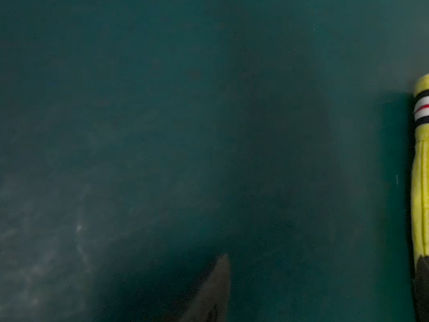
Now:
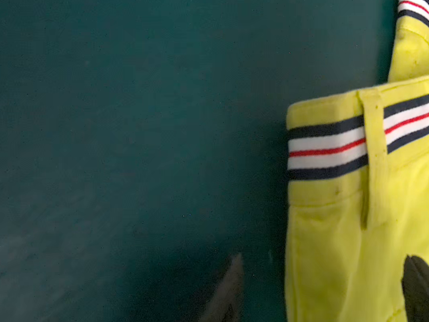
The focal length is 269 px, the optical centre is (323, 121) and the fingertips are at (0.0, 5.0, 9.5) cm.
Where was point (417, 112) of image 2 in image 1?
out of view
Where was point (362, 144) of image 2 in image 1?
out of view
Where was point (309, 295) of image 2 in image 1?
out of view
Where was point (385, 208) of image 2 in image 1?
out of view
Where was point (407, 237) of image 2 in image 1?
out of view
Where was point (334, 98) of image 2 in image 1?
out of view
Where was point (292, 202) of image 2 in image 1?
[422, 139]
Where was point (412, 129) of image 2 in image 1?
out of view
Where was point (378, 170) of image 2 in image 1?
out of view
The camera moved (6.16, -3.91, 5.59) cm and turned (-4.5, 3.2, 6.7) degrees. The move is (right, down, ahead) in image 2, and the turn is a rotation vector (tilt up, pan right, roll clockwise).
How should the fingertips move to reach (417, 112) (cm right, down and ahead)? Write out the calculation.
In image 1: out of view, so can't triangulate
Estimated depth ≈ 12.6 cm
Right of the camera = (x - centre x) × depth / focal length = (417 - 323) × 12.6 / 269 = 4.4 cm
Down from the camera = (y - centre y) × depth / focal length = (112 - 121) × 12.6 / 269 = -0.4 cm
From the fingertips = (right, down, depth) - fingertips = (4.4, -0.4, 12.6) - (0.0, 5.0, 9.5) = (4.4, -5.4, 3.1) cm
Between the fingers? no
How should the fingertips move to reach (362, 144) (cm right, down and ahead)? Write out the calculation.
In image 1: out of view, so can't triangulate
Estimated depth ≈ 10.4 cm
Right of the camera = (x - centre x) × depth / focal length = (362 - 323) × 10.4 / 269 = 1.5 cm
Down from the camera = (y - centre y) × depth / focal length = (144 - 121) × 10.4 / 269 = 0.9 cm
From the fingertips = (right, down, depth) - fingertips = (1.5, 0.9, 10.4) - (0.0, 5.0, 9.5) = (1.5, -4.1, 0.9) cm
Between the fingers? no
